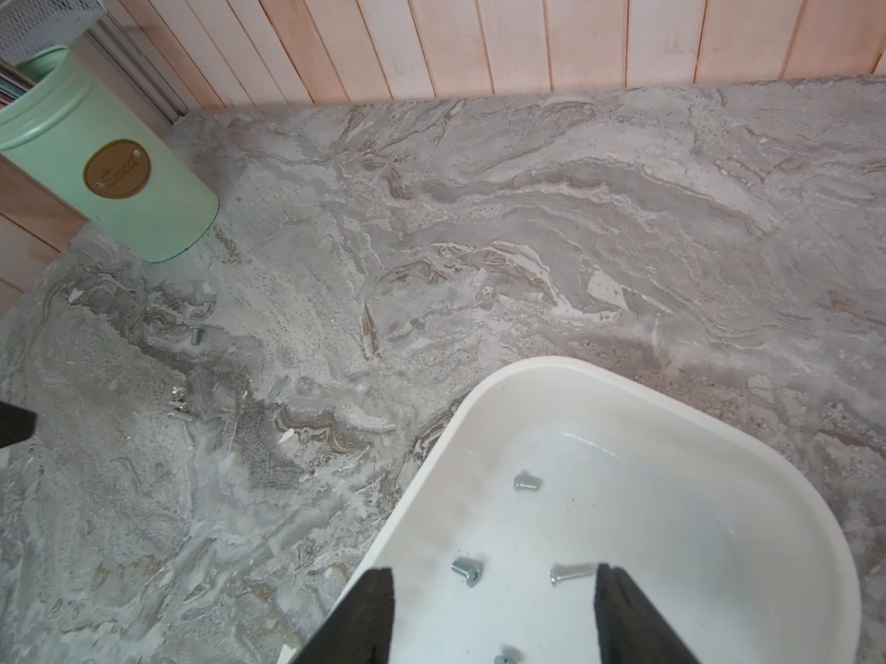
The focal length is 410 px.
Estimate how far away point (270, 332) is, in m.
0.366
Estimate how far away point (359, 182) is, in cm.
43.6
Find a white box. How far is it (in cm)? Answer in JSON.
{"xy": [569, 365], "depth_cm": 20.2}
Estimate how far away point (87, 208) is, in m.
0.400
